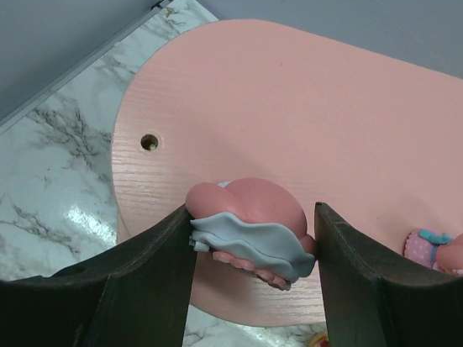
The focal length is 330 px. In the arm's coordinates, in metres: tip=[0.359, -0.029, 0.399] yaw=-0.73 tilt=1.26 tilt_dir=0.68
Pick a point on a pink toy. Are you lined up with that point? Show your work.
Pink toy: at (258, 215)
Spot straight below the gripper: (257, 210)
Error right in the picture ~ -0.010 m
Error up in the picture ~ -0.007 m
Picture right, in the arm's axes = (cos(yaw), sin(yaw)) = (cos(-0.73), sin(-0.73)) = (0.745, -0.667)
Picture up, in the arm's axes = (-sin(yaw), cos(yaw)) = (0.667, 0.745)
Move = error right * picture right + error up * picture up = -0.010 * (0.745, -0.667) + (-0.007) * (0.667, 0.745) = (-0.012, 0.001) m
Goal = tip + move = (0.359, -0.029) + (-0.012, 0.001) = (0.347, -0.028) m
Distance to move = sqrt((-0.012)**2 + 0.001**2) = 0.012 m
Lined up (within 0.02 m)? 0.012 < 0.02, so yes
